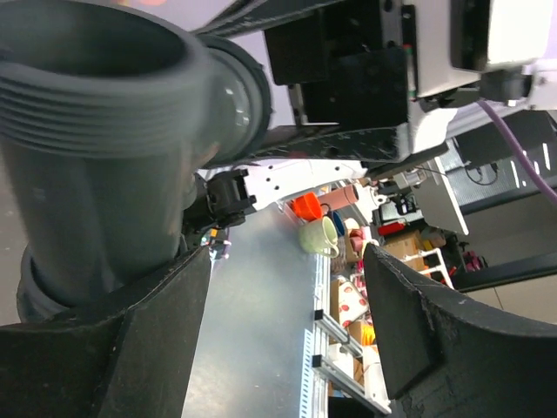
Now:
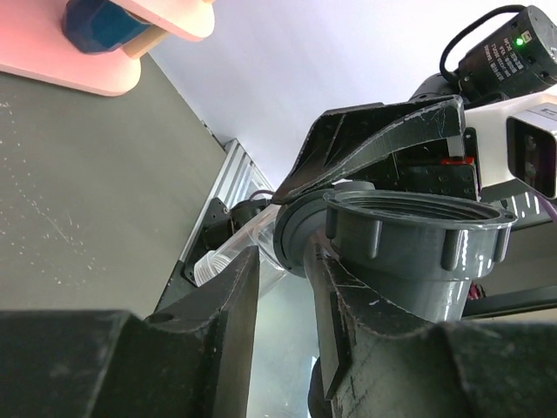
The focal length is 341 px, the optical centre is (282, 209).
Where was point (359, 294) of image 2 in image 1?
on the gripper
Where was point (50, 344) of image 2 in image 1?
on the gripper
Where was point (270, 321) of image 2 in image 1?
[258, 295]
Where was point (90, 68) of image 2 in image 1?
hidden
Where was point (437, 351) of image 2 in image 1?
on the gripper
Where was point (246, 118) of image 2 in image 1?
hidden
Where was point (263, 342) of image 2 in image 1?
[251, 315]
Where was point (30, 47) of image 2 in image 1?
out of view
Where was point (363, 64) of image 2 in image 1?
hidden
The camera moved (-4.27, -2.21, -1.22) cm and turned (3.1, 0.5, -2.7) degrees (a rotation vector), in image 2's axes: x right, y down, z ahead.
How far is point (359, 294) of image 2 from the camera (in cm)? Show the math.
In image 1: it moves with the camera, so can't triangulate
Depth by eye ≈ 9.2 cm
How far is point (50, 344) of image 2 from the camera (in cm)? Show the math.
In image 1: it moves with the camera, so can't triangulate
Depth by eye ≈ 3.3 cm
